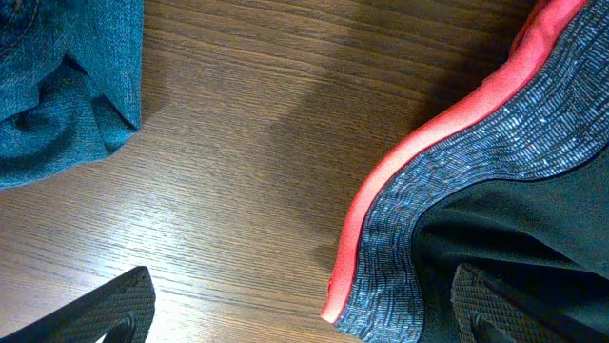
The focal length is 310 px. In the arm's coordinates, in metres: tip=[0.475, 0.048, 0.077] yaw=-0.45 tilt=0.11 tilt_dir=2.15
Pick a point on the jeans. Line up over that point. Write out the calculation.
Jeans: at (70, 39)
Going straight down, the gripper lands at: (318, 175)
Offset right in the image ≈ -0.098 m
Offset up in the image ≈ 0.068 m
Image right, in the arm's axes = (cos(yaw), sin(yaw)) = (cos(-0.45), sin(-0.45)) = (0.900, -0.435)
Image up, in the arm's axes = (-sin(yaw), cos(yaw)) = (0.435, 0.900)
Move = offset right · image right + offset up · image up = -0.098 · (0.900, -0.435) + 0.068 · (0.435, 0.900) = (-0.059, 0.104) m
Target = tip + move = (0.475, 0.048) + (-0.059, 0.104) = (0.416, 0.152) m
Length of the move = √((-0.059)² + 0.104²) = 0.120 m
Lined up to begin with (within 0.02 m)? 0.120 ≥ 0.02, so no
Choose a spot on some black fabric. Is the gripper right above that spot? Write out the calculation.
Black fabric: at (517, 227)
Going straight down, the gripper lands at: (318, 175)
Offset right in the image ≈ 0.102 m
Offset up in the image ≈ -0.015 m
Image right, in the arm's axes = (cos(yaw), sin(yaw)) = (cos(-0.45), sin(-0.45)) = (0.900, -0.435)
Image up, in the arm's axes = (-sin(yaw), cos(yaw)) = (0.435, 0.900)
Move = offset right · image right + offset up · image up = 0.102 · (0.900, -0.435) + (-0.015) · (0.435, 0.900) = (0.085, -0.058) m
Target = tip + move = (0.475, 0.048) + (0.085, -0.058) = (0.560, -0.010) m
Length of the move = √(0.085² + (-0.058)²) = 0.103 m
Lined up (within 0.02 m)? 0.103 ≥ 0.02, so no
